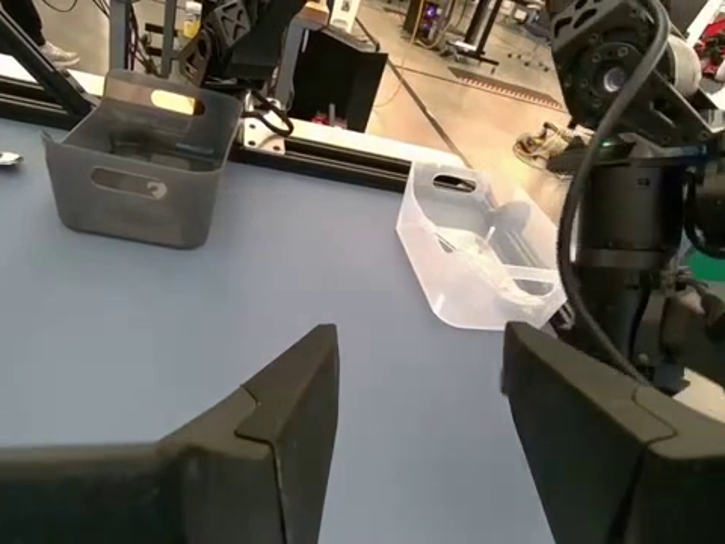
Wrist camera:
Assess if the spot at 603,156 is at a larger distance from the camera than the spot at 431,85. No.
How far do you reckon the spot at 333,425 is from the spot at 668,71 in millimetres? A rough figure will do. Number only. 279
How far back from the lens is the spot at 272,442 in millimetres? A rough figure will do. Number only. 61
